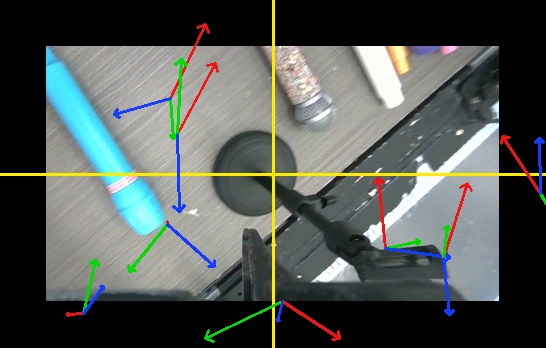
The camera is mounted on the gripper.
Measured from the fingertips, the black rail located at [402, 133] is 449 mm away.
